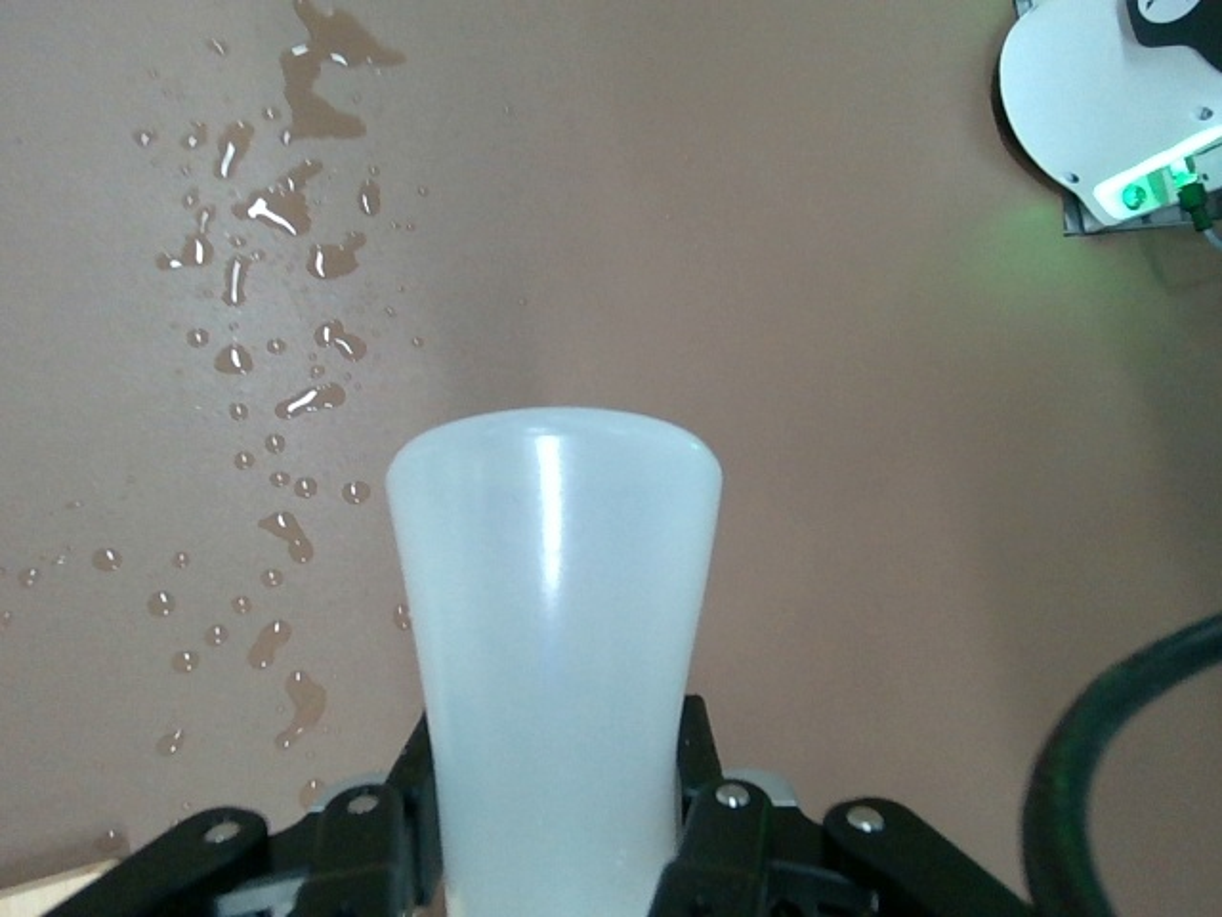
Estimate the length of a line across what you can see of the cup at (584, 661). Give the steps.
True span ≈ 4.8 cm
Endpoints: (419, 661), (688, 661)
Span in pixels = 688 - 419 = 269 px
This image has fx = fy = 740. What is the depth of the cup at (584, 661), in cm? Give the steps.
Depth = focal length * true span / span in pixels = 740 * 4.8 / 269 = 13.2 cm
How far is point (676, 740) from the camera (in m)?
0.134
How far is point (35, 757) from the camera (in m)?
0.322
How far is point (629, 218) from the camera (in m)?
0.431
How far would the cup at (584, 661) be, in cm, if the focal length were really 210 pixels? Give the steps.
Depth = focal length * true span / span in pixels = 210 * 4.8 / 269 = 3.7 cm
